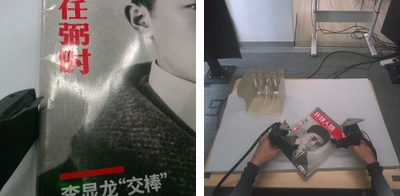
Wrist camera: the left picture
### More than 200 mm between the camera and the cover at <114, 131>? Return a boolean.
False

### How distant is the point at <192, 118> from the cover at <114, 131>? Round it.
About 4 cm.

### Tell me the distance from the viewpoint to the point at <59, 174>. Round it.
About 8 cm.

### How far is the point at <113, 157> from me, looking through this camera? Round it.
About 9 cm.

